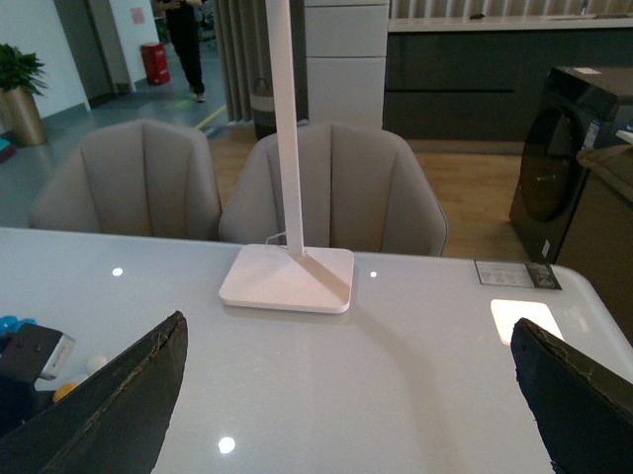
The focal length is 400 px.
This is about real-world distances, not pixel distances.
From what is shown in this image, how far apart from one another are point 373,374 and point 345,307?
5.01 inches

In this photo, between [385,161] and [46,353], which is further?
[385,161]

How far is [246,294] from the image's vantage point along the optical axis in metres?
0.67

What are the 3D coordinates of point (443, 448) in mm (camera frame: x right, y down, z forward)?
(150, 246, 463)

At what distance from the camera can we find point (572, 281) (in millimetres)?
713

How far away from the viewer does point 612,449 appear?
7.0 centimetres

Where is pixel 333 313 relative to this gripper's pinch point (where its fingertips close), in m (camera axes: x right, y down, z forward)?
(0.020, 0.096, 0.550)

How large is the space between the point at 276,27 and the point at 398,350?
50.3 centimetres

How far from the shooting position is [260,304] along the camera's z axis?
2.160ft

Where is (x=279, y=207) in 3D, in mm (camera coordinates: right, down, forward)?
(-88, -80, 929)

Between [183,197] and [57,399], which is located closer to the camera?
[57,399]

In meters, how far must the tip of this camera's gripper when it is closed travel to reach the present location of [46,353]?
0.37

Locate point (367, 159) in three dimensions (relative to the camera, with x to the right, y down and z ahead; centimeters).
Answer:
(11.5, -18.7, 89.7)

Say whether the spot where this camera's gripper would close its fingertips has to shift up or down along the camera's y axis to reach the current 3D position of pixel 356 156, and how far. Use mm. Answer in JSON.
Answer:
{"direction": "up", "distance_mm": 217}

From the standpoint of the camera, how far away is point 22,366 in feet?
1.13

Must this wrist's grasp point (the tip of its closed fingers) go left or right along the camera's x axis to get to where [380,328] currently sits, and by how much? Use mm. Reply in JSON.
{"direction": "right", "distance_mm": 93}

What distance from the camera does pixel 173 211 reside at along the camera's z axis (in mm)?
1020

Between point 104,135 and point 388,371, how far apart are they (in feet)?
3.01

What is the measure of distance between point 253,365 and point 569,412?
0.53 metres

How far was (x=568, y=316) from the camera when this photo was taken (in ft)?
2.10

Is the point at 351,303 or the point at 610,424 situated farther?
the point at 351,303

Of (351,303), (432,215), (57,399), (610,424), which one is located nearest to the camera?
(610,424)

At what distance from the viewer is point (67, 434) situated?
61 mm

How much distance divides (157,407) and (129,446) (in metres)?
0.01

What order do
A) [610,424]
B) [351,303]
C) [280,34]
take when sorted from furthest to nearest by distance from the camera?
1. [351,303]
2. [280,34]
3. [610,424]

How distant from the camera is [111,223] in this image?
1051 millimetres

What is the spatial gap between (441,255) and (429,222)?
82 mm
